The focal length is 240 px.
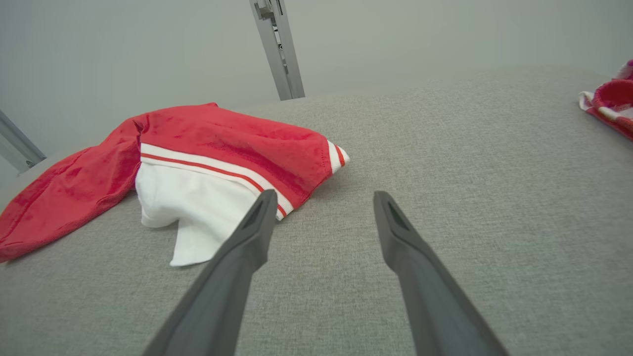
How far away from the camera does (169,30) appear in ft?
2.02

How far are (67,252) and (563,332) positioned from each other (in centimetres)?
38.8

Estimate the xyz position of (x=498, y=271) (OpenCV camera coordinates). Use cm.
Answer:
(11.1, 5.7, 14.5)

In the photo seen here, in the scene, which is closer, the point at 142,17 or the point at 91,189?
the point at 91,189

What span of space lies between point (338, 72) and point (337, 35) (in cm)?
9.3

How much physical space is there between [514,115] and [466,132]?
0.208ft

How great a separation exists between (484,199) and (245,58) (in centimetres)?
66.6

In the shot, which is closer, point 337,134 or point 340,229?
point 340,229

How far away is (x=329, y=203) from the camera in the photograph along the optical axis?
0.675 feet

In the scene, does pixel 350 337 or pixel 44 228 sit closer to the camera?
pixel 350 337

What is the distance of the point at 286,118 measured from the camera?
0.34m

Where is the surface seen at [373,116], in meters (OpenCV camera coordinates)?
(0.071, -0.074, 0.301)

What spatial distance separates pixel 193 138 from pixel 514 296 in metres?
0.27

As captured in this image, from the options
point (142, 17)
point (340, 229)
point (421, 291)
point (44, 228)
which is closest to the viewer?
point (421, 291)

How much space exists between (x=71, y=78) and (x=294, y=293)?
973 mm

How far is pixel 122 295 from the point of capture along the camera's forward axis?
18.3 cm

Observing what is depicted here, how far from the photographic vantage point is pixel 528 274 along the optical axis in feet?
0.46

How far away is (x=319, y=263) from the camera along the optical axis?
0.17m

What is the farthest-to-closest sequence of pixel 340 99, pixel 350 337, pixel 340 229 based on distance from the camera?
pixel 340 99 > pixel 340 229 > pixel 350 337

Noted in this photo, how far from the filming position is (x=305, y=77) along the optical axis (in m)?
0.69

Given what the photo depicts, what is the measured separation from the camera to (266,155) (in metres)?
0.20

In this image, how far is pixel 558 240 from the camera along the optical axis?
150 millimetres

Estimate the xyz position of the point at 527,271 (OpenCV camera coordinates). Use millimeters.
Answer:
(127, 57, 141)
